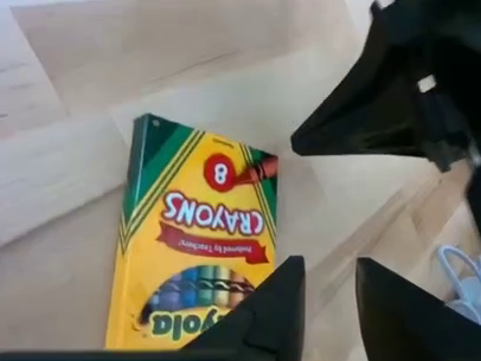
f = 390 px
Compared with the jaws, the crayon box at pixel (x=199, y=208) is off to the left.
